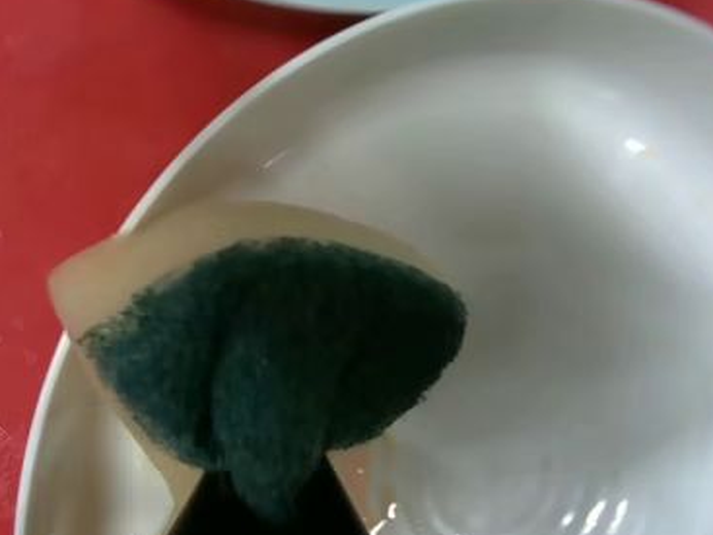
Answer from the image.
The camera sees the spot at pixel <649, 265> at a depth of fifteen centimetres.
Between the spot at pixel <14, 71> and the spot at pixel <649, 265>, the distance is fourteen centimetres.
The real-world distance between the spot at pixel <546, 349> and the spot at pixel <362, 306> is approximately seven centimetres.
